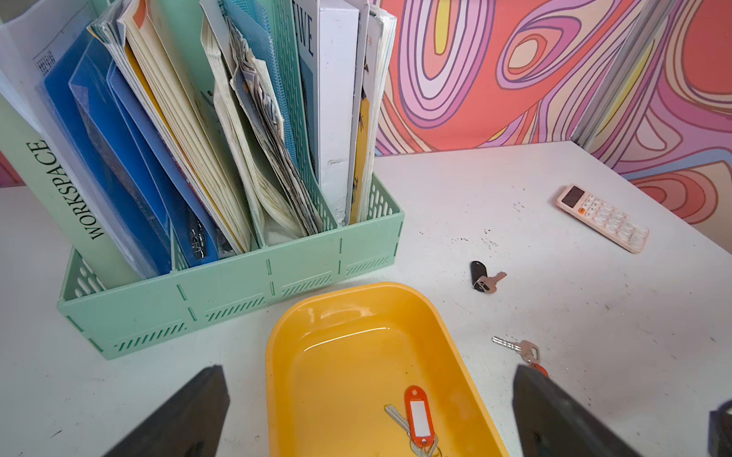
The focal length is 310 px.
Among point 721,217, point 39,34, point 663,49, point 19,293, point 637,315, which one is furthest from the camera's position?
point 663,49

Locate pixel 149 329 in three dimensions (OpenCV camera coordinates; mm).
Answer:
(-210, 91, 302)

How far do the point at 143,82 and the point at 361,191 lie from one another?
249 mm

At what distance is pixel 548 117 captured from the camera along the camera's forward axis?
734mm

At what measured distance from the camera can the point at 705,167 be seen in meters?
0.581

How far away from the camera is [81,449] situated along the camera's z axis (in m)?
0.260

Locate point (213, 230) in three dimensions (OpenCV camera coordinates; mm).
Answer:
(-168, 1, 338)

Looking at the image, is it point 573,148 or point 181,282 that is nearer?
point 181,282

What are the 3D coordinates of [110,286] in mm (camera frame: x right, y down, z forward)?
(-264, 55, 319)

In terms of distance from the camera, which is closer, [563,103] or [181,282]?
[181,282]

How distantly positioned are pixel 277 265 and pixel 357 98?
18.9cm

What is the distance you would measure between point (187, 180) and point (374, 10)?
234mm

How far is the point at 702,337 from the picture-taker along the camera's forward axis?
0.399m

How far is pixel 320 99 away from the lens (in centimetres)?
31.4

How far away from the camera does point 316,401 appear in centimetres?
30.0

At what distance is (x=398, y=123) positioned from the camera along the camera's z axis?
617 mm

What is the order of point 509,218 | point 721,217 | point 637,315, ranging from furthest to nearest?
point 721,217
point 509,218
point 637,315

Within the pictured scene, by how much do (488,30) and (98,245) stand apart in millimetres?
657

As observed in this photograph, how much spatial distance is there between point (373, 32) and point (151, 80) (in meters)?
0.191

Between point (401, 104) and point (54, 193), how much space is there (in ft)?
1.695

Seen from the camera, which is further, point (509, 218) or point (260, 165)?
point (509, 218)

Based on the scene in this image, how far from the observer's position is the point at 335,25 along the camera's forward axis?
27.2 cm

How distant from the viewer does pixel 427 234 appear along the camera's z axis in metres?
0.477
